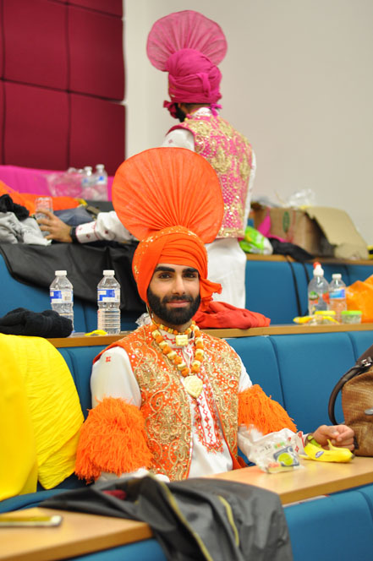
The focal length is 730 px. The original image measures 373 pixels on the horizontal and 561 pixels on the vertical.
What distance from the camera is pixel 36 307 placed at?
117 inches

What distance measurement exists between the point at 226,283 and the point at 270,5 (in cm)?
299

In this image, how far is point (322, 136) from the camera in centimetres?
503

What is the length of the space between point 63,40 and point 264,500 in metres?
4.81

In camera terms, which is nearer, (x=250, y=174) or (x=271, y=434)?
(x=271, y=434)

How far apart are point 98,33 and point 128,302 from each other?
3.23m

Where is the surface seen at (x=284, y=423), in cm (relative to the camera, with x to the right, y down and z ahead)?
(28, 41, 211)

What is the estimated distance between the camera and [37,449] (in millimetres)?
1879

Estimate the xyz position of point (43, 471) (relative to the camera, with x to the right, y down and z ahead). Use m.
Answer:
(-0.37, 0.49, 1.88)

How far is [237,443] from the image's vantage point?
2154 millimetres

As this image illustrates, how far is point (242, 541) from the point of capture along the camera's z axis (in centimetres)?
126

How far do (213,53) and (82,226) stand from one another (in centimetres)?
125

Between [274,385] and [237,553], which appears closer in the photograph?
[237,553]

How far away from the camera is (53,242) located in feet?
10.7

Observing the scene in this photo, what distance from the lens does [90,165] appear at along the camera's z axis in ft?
18.3

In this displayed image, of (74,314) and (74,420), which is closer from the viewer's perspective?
(74,420)

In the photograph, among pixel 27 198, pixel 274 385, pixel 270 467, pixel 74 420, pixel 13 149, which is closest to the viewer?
pixel 270 467

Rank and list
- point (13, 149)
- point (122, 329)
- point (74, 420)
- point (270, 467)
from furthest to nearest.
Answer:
point (13, 149), point (122, 329), point (74, 420), point (270, 467)

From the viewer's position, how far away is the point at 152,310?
2.15 m

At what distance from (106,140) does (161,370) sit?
154 inches

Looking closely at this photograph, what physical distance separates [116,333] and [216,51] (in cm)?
181

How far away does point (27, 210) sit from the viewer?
330 cm

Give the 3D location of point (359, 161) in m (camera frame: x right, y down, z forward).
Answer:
(1.14, -0.79, 4.83)
